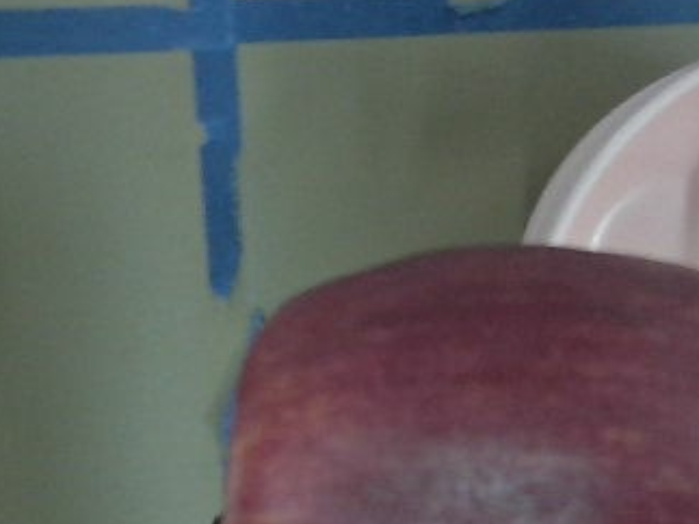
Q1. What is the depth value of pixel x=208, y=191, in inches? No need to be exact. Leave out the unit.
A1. 9

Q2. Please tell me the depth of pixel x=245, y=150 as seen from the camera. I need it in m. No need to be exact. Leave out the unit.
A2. 0.24

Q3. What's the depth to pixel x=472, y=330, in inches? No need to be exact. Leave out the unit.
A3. 4

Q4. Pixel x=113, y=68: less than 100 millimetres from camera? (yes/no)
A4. no

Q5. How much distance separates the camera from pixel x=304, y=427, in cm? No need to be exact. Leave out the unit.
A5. 11

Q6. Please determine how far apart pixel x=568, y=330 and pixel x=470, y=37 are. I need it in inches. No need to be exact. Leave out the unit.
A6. 6

